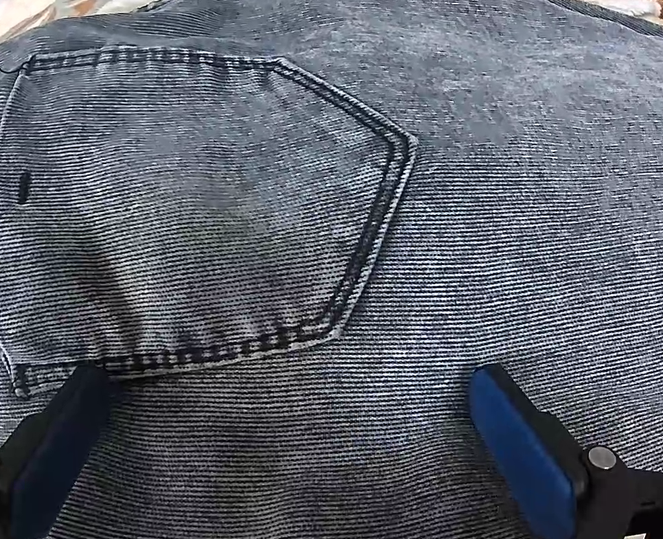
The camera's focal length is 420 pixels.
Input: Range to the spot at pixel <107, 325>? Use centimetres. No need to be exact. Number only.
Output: 10
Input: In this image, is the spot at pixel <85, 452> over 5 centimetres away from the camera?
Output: yep
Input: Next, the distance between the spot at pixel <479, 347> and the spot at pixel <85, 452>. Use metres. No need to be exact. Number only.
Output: 0.10
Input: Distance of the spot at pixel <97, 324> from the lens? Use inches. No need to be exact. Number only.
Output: 4
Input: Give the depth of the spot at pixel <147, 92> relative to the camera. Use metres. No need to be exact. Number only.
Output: 0.12
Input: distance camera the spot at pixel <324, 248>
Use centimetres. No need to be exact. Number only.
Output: 11
